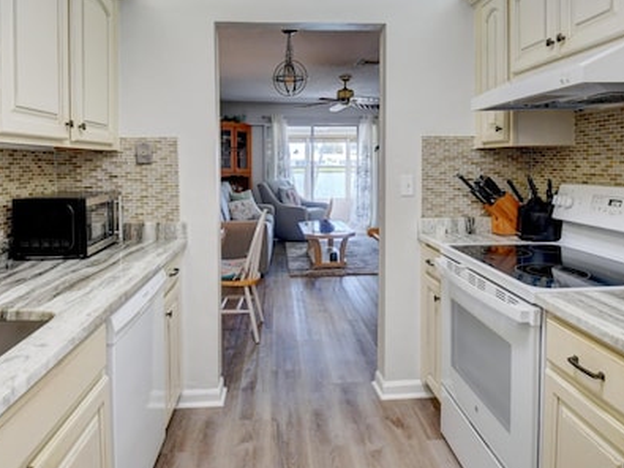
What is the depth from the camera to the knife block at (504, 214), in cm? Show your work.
Edge pixels: (505, 191), (505, 236)
Actual size across the view: about 23.7 cm
Size in the image = 236 - 191 = 45 px
Focal length: about 420 px
Depth = focal length * actual size / size in the image = 420 * 23.7 / 45 = 221.2 cm
